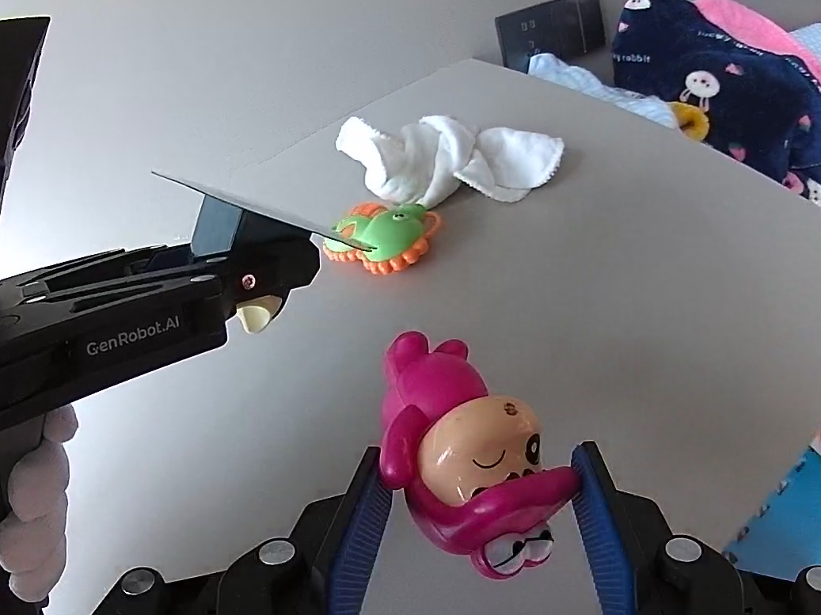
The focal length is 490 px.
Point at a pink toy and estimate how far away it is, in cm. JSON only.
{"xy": [461, 449], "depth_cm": 10.3}
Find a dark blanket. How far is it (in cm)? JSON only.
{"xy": [769, 114], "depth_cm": 39.2}
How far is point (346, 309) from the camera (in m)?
0.28
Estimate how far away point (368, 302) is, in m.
0.28
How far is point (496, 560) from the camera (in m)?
0.10
